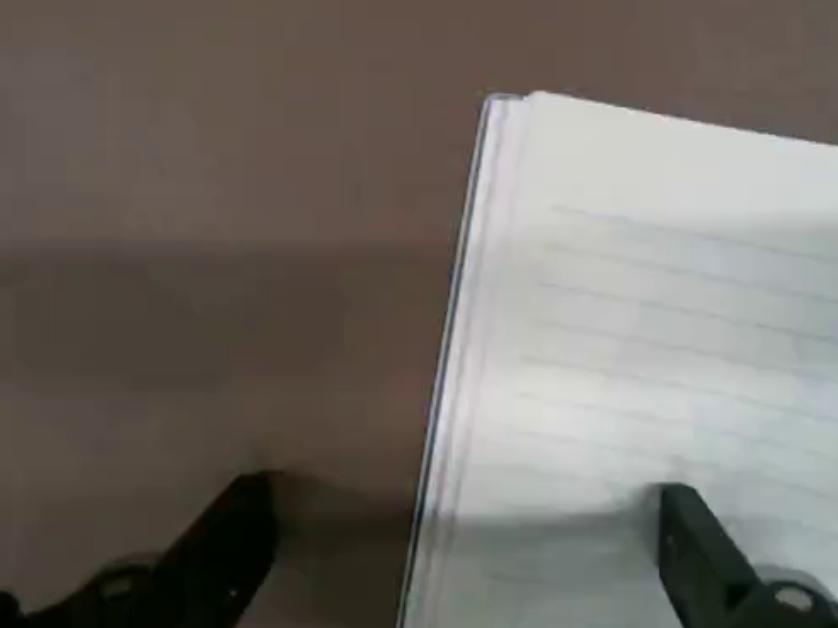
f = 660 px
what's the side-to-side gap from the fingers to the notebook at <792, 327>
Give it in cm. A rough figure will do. Right by 7cm.
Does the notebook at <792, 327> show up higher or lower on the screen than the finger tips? Higher.
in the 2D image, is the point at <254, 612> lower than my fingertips Yes.
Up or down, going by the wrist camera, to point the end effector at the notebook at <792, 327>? Up.
